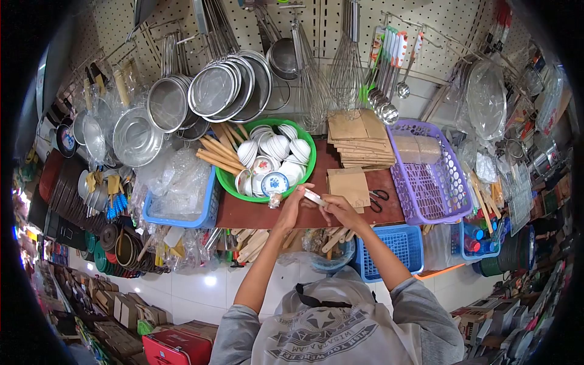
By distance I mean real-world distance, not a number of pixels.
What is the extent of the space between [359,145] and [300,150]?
20.7 cm

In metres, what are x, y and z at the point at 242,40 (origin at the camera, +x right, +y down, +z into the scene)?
(-0.164, -0.414, 0.404)

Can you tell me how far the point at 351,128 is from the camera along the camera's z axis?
630mm

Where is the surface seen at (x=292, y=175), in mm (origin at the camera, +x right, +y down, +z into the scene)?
(-23, -27, 585)

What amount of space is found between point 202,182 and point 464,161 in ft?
3.896

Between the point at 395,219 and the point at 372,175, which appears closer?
the point at 395,219

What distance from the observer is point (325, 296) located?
1.327ft

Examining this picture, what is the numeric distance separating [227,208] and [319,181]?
37.5 cm

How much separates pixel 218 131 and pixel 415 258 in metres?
1.247

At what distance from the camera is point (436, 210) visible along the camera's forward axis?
0.631 m

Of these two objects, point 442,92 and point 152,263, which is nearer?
point 442,92

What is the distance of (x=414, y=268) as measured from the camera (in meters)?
0.900

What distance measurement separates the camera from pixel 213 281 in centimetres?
320.8

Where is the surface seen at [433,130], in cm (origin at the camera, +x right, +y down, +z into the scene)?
(63.3, -25.2, 68.9)

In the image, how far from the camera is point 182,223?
0.507 metres

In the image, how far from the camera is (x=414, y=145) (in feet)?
2.210

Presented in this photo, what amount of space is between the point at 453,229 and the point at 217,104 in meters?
1.209

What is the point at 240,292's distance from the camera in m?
0.369

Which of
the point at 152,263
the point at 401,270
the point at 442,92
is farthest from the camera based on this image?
the point at 152,263

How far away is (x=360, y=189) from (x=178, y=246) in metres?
1.003

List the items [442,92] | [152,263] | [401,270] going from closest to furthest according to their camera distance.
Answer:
[401,270]
[442,92]
[152,263]

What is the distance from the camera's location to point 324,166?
762 millimetres

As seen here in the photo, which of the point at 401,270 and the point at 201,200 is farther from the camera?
the point at 201,200
